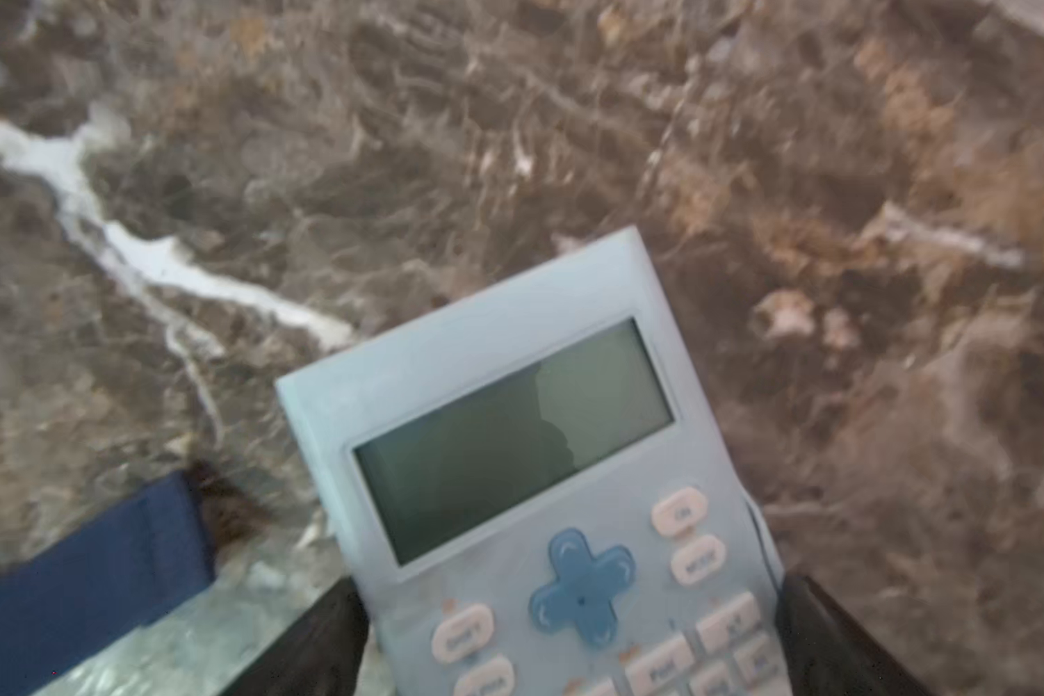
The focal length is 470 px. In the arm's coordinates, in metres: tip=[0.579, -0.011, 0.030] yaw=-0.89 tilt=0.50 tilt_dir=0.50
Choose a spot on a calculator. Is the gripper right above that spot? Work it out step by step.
Calculator: pixel (514, 434)
Going straight down, the gripper lands at: (572, 570)
Error right in the image ≈ -0.013 m
Error up in the image ≈ 0.026 m
Image right, in the arm's axes = (cos(yaw), sin(yaw)) = (cos(-0.89), sin(-0.89)) = (0.629, -0.777)
Image up, in the arm's axes = (-sin(yaw), cos(yaw)) = (0.777, 0.629)
Move = error right × image right + error up × image up = -0.013 × (0.629, -0.777) + 0.026 × (0.777, 0.629) = (0.012, 0.026) m
Goal = tip + move = (0.579, -0.011) + (0.012, 0.026) = (0.591, 0.015) m
Distance to move = √(0.012² + 0.026²) = 0.029 m
Lined up (within 0.02 m)? 0.029 ≥ 0.02, so no
